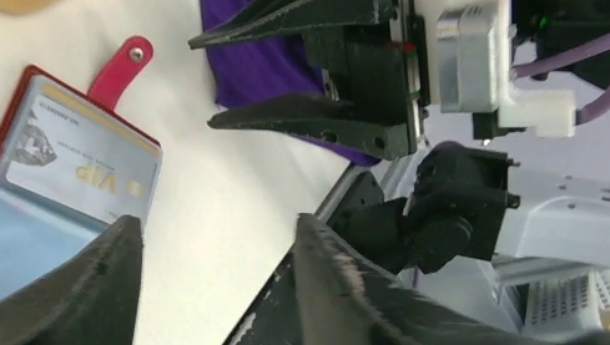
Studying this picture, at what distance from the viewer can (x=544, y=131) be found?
255 millimetres

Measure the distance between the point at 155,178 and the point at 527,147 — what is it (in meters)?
0.56

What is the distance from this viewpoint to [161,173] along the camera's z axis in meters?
0.36

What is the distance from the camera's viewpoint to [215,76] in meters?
0.44

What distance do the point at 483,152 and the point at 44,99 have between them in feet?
1.12

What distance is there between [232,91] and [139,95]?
0.10 meters

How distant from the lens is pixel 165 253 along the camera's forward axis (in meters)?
0.34

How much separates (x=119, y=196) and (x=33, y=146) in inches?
2.27

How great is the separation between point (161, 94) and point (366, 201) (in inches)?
10.18

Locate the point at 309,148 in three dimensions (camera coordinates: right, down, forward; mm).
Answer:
(3, -23, 530)

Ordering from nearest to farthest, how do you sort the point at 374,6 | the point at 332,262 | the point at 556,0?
the point at 332,262 → the point at 374,6 → the point at 556,0

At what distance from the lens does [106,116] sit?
31.4 centimetres

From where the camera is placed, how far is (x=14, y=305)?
81 mm

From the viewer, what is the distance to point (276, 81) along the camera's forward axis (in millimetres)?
507

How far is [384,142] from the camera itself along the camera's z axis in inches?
12.08

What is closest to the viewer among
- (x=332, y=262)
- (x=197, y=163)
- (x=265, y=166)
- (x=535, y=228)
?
(x=332, y=262)

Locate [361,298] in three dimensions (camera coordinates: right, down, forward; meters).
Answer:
(0.009, 0.021, 0.092)

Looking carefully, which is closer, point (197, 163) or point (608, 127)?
point (197, 163)

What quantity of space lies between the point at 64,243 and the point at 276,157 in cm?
23.3

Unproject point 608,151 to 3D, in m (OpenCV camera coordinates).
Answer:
(0.364, -0.027, 0.714)

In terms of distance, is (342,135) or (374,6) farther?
(342,135)

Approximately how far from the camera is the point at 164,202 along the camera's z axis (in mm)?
356

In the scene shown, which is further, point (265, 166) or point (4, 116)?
point (265, 166)
